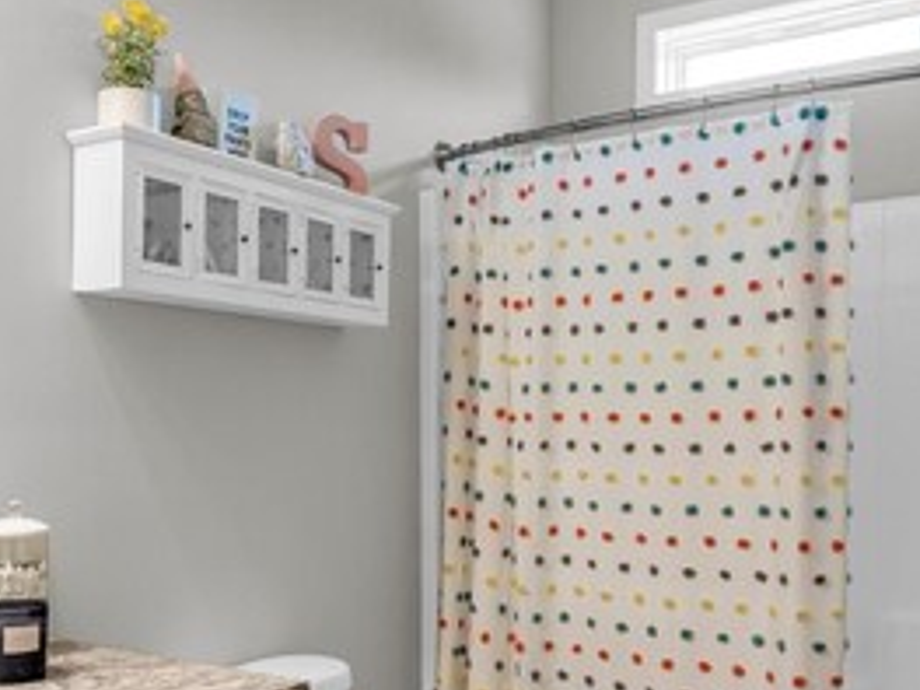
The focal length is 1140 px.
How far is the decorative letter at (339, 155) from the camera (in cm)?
242.4
